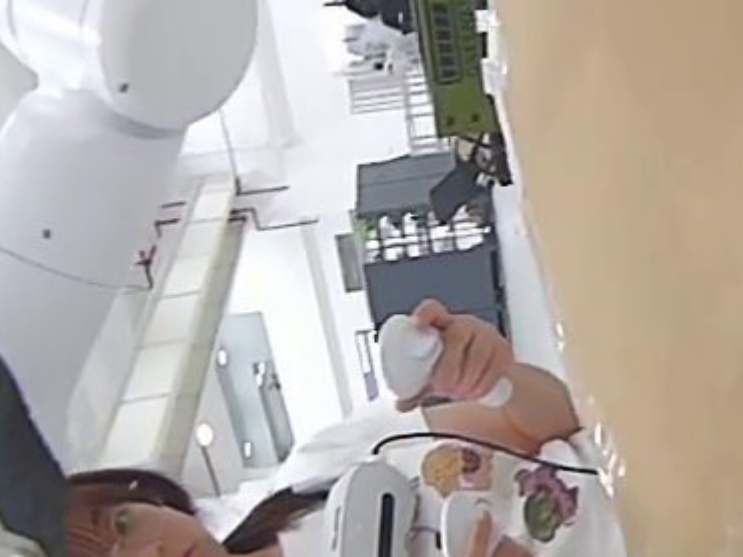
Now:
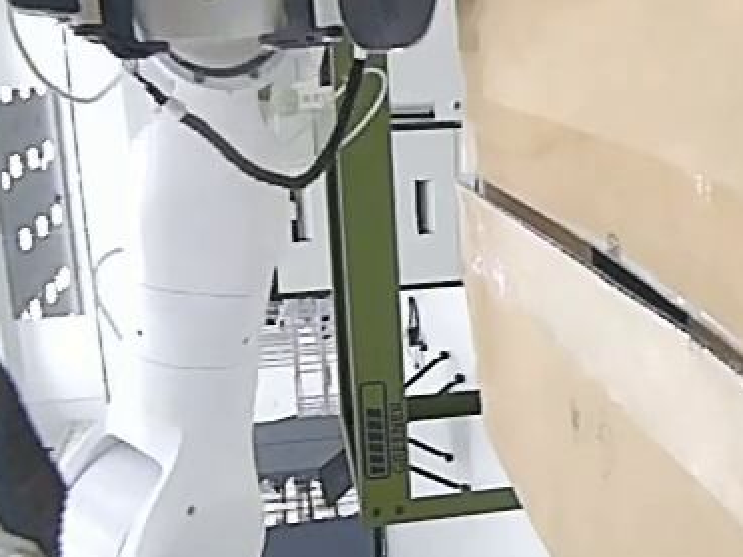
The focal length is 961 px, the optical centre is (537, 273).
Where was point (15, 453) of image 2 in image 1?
on the gripper
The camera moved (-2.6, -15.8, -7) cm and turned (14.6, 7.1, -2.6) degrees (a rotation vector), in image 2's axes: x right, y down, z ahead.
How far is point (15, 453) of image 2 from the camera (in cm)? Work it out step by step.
In image 1: it moves with the camera, so can't triangulate
Depth by eye ≈ 9.8 cm
